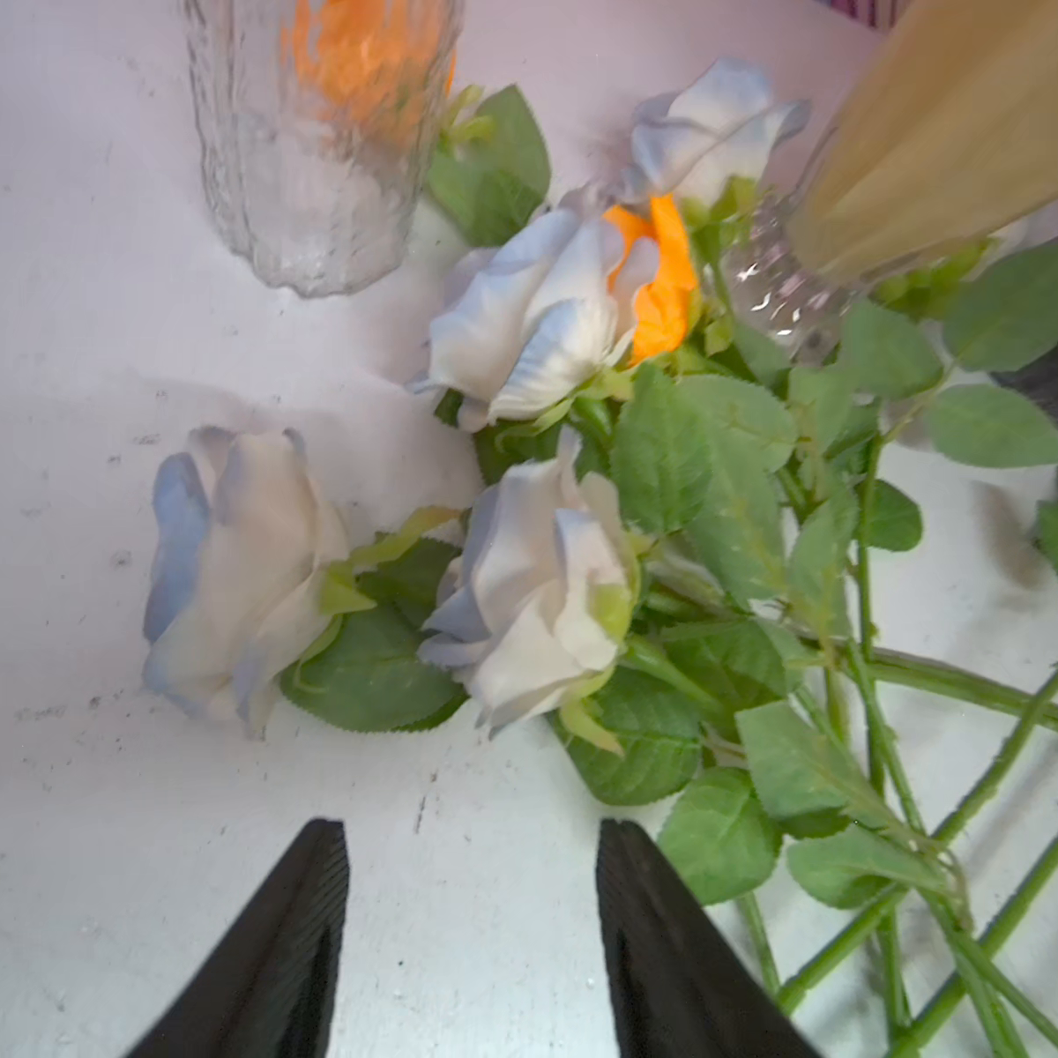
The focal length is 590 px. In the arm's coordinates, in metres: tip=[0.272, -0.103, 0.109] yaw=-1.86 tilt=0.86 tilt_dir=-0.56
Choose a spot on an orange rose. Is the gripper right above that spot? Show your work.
Orange rose: at (361, 55)
Spot straight below the gripper: (373, 807)
Gap right in the picture ≈ -0.026 m
Gap up in the picture ≈ 0.169 m
Picture right, in the arm's axes = (cos(yaw), sin(yaw)) = (cos(-1.86), sin(-1.86)) = (-0.285, -0.958)
Picture up, in the arm's axes = (-sin(yaw), cos(yaw)) = (0.958, -0.285)
Move = gap right * picture right + gap up * picture up = -0.026 * (-0.285, -0.958) + 0.169 * (0.958, -0.285) = (0.169, -0.023) m
New position = tip + move = (0.272, -0.103) + (0.169, -0.023) = (0.441, -0.126) m
Length of the move = sqrt(0.169^2 + (-0.023)^2) = 0.171 m
Lined up (within 0.02 m)? 0.171 >= 0.02, so no
